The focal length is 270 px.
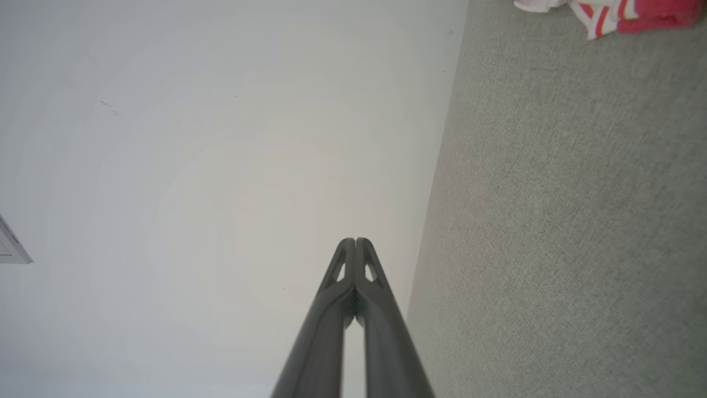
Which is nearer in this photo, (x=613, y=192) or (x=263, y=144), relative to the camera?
(x=613, y=192)

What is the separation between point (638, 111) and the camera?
116 millimetres

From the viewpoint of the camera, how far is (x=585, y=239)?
0.143 meters

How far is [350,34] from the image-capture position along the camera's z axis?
49.6cm

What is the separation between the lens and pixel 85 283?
2.237ft

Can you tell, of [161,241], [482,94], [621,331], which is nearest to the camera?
[621,331]

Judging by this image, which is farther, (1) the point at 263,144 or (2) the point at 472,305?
(1) the point at 263,144

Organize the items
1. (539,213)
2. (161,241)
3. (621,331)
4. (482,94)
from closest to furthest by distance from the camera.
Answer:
(621,331) → (539,213) → (482,94) → (161,241)

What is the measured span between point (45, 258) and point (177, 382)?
1.917 feet

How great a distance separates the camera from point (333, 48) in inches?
19.88

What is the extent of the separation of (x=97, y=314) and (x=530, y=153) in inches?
41.82

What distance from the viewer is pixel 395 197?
26.32 inches

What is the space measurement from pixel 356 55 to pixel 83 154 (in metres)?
0.593

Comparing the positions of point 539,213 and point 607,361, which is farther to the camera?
point 539,213

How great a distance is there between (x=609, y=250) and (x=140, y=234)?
0.816m

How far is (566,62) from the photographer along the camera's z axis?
15.5cm

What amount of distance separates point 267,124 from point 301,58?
0.145 m

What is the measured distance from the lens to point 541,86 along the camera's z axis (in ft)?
0.579

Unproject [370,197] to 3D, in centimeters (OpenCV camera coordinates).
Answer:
(4.3, -0.6, 66.4)

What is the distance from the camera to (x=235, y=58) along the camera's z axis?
0.498 m

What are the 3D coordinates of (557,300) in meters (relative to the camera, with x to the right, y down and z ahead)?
(0.122, 0.060, 0.160)

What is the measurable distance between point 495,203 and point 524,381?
0.424ft

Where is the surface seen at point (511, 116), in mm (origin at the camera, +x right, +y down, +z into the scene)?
(121, -63, 207)
